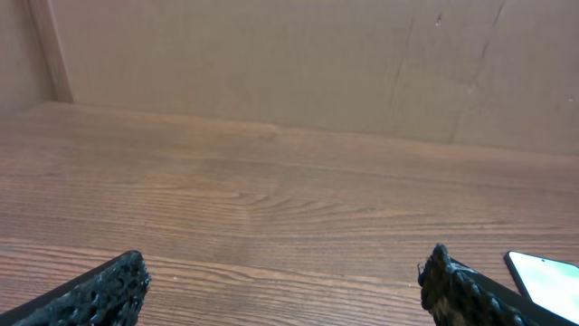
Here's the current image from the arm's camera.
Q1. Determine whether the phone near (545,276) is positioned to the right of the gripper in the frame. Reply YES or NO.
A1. YES

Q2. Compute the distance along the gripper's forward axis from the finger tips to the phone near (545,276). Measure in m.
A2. About 0.154 m

